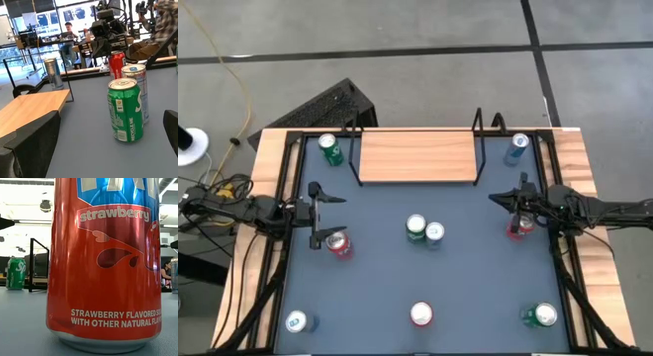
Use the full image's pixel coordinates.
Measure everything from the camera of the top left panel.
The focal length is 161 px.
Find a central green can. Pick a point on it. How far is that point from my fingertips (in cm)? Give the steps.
Where the fingertips would meet: at (111, 118), depth ≈ 11.0 cm
Central green can: at (125, 111), depth ≈ 29.6 cm
Ahead = object depth − fingertip depth = 29.6 − 11.0 = 18.6 cm
Right of the fingertips ≈ 4.3 cm
Down from the fingertips ≈ 2.0 cm
Total distance = √(ahead² + right² + down²) = √(18.6² + 4.3² + 2.0²) = 19.2 cm
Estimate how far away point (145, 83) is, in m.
0.352
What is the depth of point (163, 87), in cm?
54.7
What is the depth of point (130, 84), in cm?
29.8
